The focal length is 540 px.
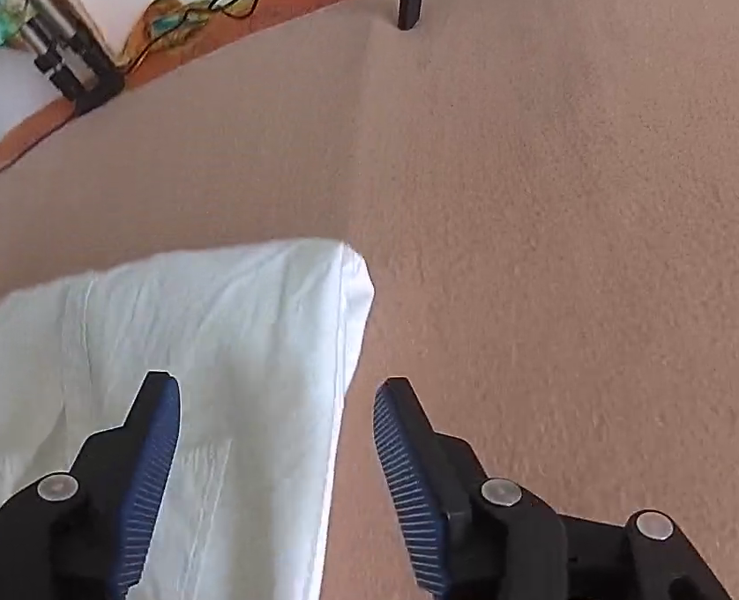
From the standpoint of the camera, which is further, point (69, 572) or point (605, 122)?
point (605, 122)

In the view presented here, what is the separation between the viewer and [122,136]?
1.356 ft

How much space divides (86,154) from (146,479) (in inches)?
17.46

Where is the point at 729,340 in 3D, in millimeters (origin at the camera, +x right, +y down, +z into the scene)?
(131, 18, 164)

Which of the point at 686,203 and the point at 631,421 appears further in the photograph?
the point at 686,203

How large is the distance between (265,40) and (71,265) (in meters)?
0.231

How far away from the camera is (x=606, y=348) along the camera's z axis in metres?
0.183

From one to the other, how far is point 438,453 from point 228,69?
1.247 feet

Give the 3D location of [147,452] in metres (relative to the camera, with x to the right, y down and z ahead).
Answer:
(-0.037, 0.027, 0.085)

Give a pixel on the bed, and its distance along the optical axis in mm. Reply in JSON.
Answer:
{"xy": [660, 250], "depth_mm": 191}

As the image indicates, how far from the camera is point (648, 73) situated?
231 mm

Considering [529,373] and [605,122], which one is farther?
[605,122]

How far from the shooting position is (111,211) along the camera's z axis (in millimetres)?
358

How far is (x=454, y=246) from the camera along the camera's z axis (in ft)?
0.754

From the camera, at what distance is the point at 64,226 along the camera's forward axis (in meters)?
0.381

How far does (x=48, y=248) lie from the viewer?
0.375 meters

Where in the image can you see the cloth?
(193,382)

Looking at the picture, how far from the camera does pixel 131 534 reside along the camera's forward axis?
0.069 m

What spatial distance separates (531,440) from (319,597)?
0.092 m
